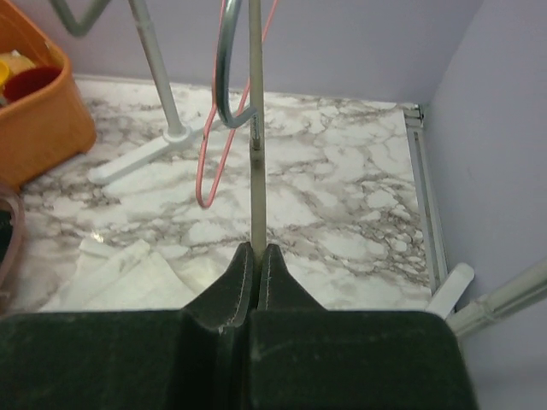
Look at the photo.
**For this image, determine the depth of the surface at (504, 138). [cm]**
49.4 cm

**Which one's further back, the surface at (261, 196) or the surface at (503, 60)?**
The surface at (503, 60)

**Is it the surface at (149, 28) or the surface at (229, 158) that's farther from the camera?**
The surface at (229, 158)

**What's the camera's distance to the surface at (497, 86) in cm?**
52.3 cm

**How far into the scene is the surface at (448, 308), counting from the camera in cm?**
51.2 cm

